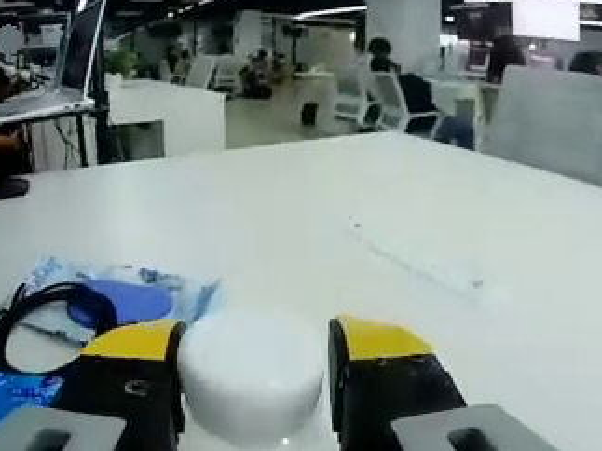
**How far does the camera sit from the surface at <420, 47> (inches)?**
186.4 in.

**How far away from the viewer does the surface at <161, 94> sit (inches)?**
91.5 in.

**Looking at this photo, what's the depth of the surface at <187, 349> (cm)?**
9.7 cm.

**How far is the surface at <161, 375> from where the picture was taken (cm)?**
8.1 cm.

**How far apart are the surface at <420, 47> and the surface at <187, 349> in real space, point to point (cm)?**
544.8 cm.

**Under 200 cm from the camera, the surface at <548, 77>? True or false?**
True.

